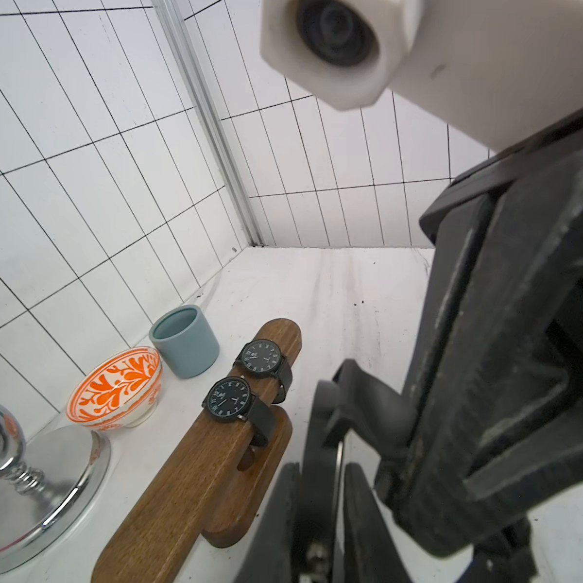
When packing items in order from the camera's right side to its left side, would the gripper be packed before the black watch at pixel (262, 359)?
Yes
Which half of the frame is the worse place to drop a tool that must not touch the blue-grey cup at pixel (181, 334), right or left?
Left
